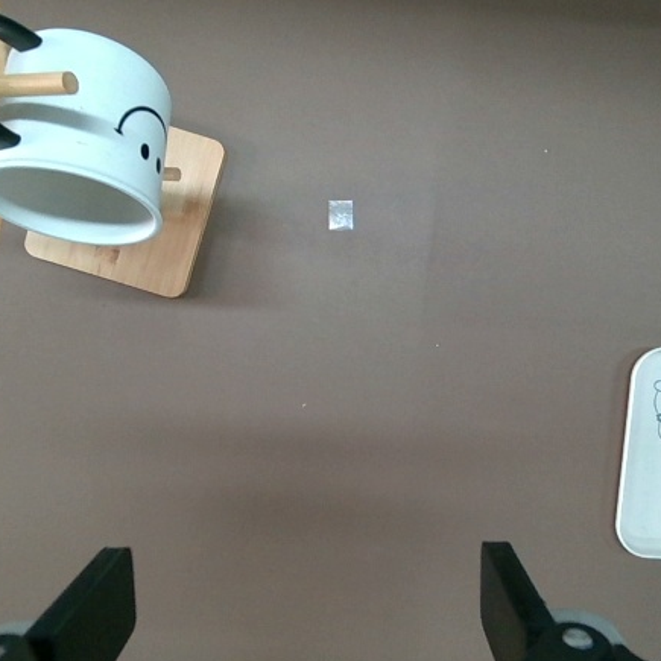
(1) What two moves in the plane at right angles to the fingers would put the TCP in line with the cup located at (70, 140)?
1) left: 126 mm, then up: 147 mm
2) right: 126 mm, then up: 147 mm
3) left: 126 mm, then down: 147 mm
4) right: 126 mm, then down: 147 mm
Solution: 1)
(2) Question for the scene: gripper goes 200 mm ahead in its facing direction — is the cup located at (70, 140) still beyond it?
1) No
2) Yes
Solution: 1)
